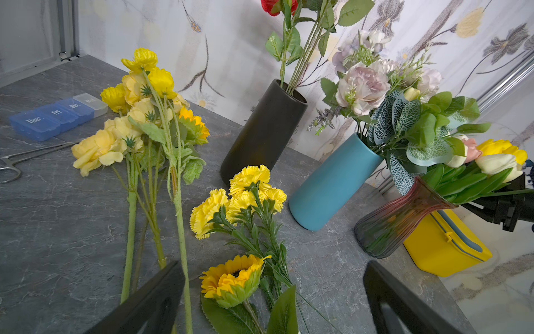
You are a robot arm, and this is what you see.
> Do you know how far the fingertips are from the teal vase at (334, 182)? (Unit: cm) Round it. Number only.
29
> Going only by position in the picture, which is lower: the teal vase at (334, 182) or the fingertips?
the fingertips
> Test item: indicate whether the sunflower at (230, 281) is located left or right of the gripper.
left
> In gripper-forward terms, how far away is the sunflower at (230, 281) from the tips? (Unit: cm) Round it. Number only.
7
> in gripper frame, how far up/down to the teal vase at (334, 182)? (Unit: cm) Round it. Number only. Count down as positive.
10
